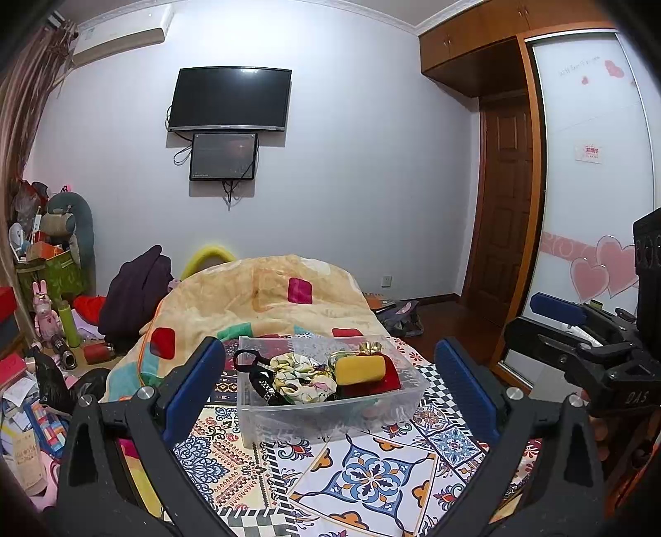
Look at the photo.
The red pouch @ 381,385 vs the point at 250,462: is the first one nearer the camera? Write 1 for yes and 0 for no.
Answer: 0
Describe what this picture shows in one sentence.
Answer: A two-jawed gripper faces a clear plastic bin of assorted items on a patterned surface, in a cluttered bedroom with two screens mounted on the wall.
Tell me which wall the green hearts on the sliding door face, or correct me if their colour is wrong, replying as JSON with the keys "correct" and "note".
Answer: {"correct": false, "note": "The hearts on the sliding door are pink, not green."}
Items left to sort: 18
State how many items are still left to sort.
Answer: 18 items left
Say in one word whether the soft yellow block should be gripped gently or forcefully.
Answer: Gently
